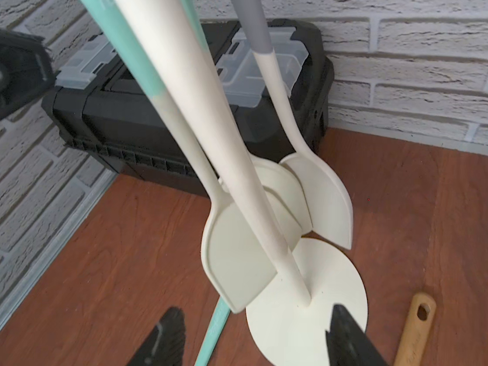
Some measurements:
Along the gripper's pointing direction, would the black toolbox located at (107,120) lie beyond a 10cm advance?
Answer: yes
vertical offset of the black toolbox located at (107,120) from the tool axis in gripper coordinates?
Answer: down 4.9cm
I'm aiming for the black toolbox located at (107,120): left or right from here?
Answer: left
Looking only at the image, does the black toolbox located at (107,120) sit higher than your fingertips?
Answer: yes
